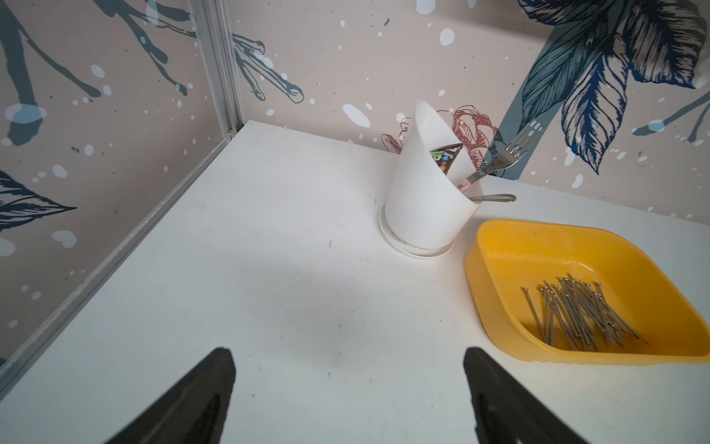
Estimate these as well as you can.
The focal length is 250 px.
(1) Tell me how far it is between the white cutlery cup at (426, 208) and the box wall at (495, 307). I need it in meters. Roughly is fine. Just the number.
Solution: 0.13
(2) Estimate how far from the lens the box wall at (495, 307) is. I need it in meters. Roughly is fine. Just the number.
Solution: 0.28
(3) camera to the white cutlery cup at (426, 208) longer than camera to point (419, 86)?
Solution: no
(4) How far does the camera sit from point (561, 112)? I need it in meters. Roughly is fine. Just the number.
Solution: 0.44
